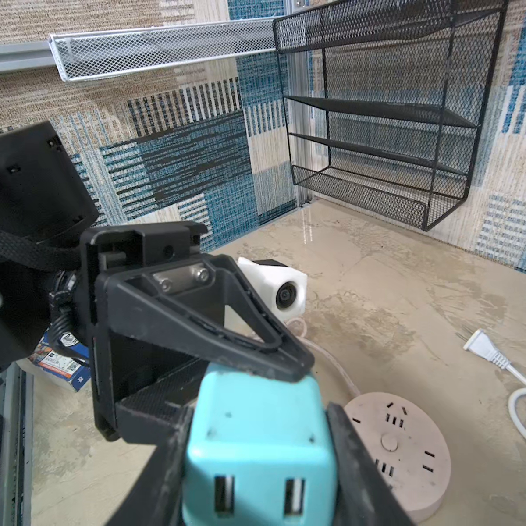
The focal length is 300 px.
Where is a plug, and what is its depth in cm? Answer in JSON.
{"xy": [252, 433], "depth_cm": 7.8}
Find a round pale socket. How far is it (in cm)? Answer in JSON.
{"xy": [397, 450], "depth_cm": 27.3}
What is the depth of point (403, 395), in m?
0.344
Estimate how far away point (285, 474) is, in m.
0.072
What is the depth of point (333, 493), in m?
0.075
